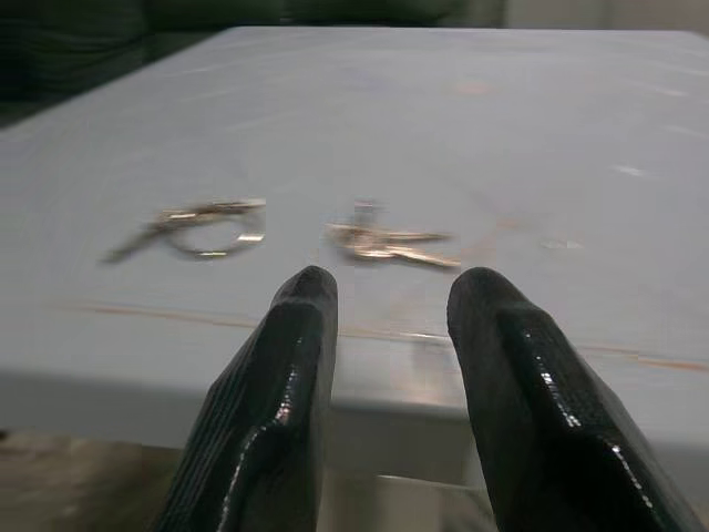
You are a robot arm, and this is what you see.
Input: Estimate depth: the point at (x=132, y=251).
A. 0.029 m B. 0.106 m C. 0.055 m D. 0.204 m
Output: D
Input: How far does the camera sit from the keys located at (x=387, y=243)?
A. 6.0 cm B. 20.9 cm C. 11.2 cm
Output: B
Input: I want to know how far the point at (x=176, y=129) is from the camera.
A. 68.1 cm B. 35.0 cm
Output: B
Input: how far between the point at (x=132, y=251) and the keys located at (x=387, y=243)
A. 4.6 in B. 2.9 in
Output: A
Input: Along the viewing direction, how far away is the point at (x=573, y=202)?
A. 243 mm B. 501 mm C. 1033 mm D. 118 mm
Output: A
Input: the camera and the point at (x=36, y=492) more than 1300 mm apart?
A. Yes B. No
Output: B
